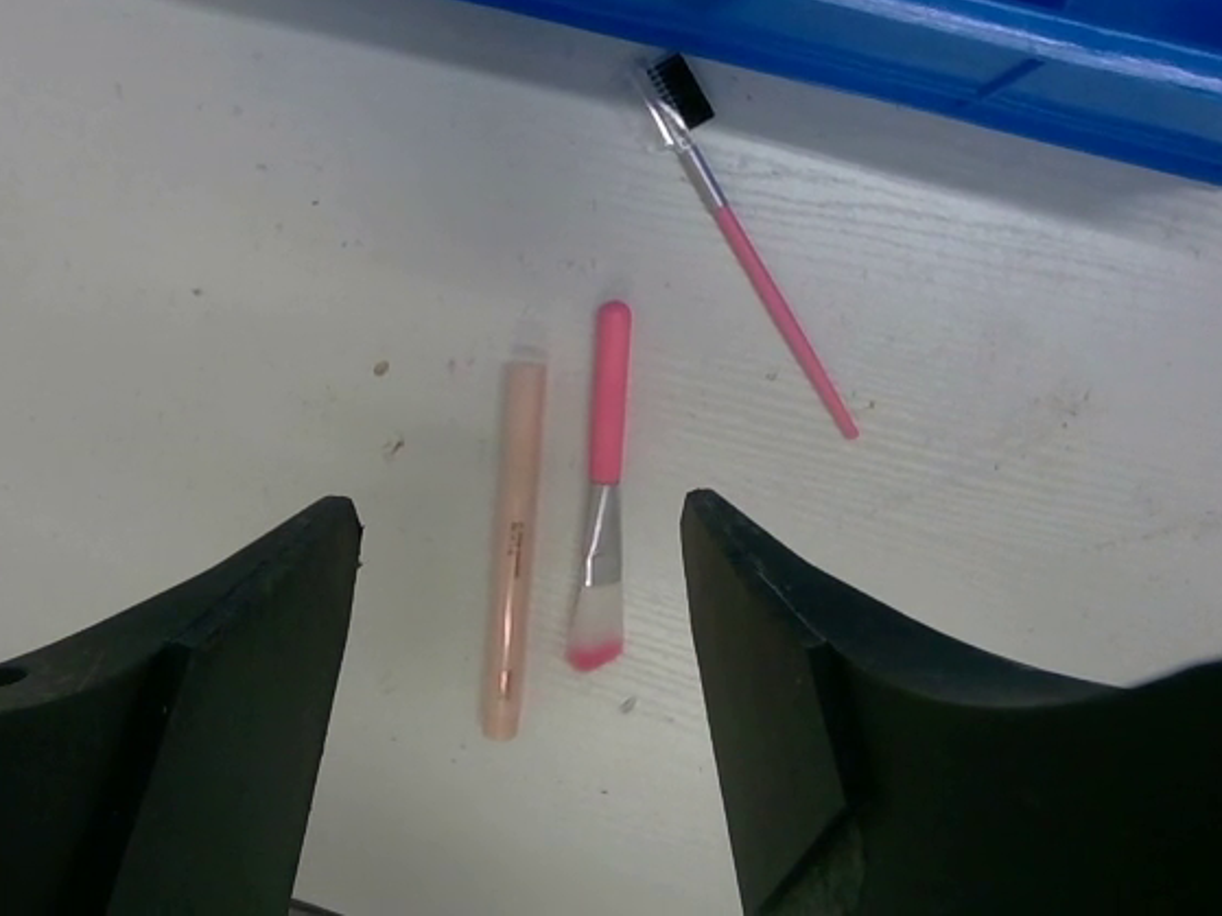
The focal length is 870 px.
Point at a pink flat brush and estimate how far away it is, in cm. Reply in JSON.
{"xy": [606, 499], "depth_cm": 28.8}
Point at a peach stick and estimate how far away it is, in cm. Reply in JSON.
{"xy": [514, 547], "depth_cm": 29.4}
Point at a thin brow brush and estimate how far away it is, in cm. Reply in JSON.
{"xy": [774, 298], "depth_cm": 27.3}
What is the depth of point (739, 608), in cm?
10.5
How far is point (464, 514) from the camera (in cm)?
29.7
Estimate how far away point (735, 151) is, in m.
0.270
